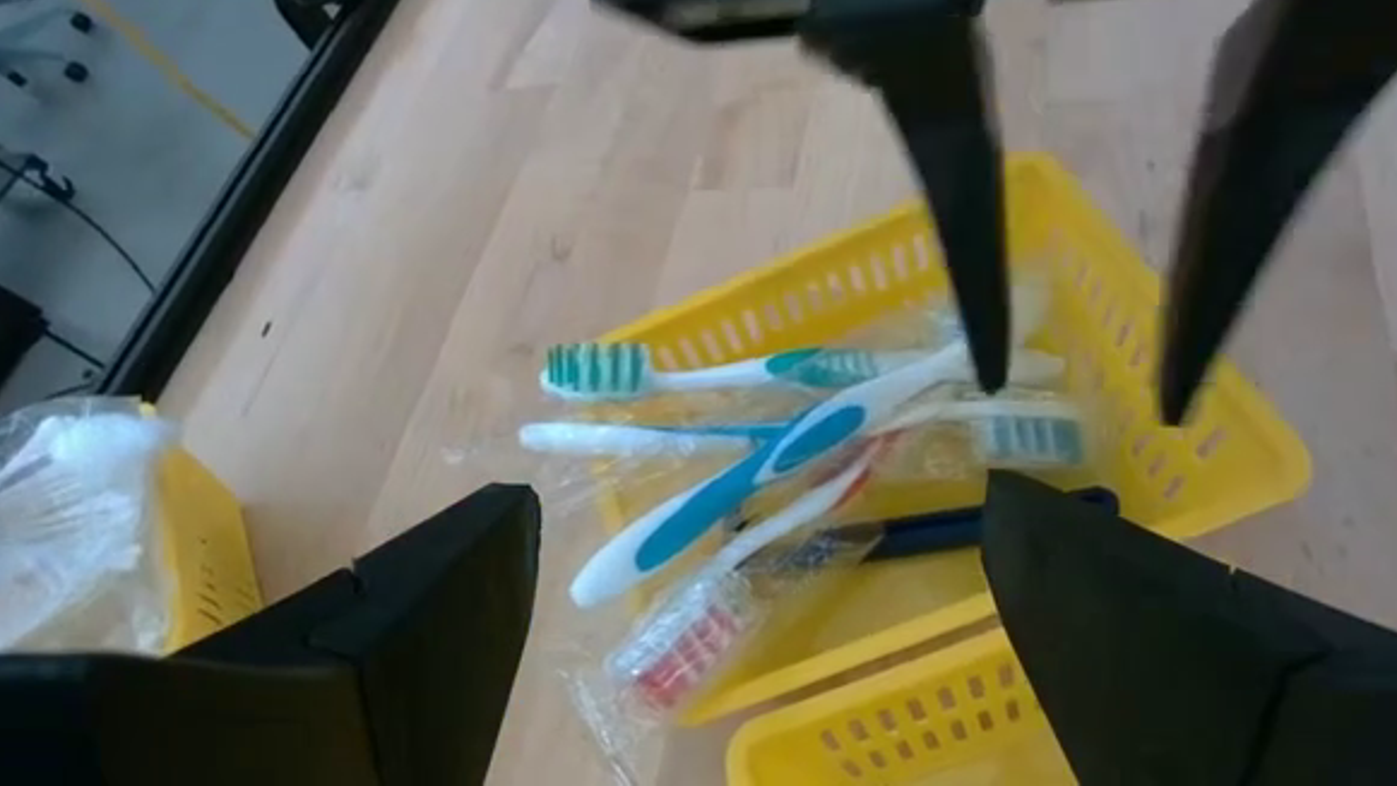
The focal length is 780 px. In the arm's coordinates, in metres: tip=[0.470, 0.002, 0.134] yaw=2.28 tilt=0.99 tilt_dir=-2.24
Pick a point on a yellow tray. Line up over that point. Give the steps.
Yellow tray: pixel (1198, 474)
Where the gripper would land: (830, 641)
Gap right in the picture ≈ 0.088 m
Gap up in the picture ≈ 0.035 m
Picture right, in the arm's axes = (cos(yaw), sin(yaw)) = (cos(2.28), sin(2.28)) = (-0.651, 0.759)
Picture up, in the arm's axes = (-sin(yaw), cos(yaw)) = (-0.759, -0.651)
Move = gap right × picture right + gap up × picture up = 0.088 × (-0.651, 0.759) + 0.035 × (-0.759, -0.651) = (-0.084, 0.044) m
New position = tip + move = (0.470, 0.002) + (-0.084, 0.044) = (0.386, 0.046) m
Length of the move = √((-0.084)² + 0.044²) = 0.095 m
Lined up before moving (within 0.02 m)? 0.095 ≥ 0.02, so no
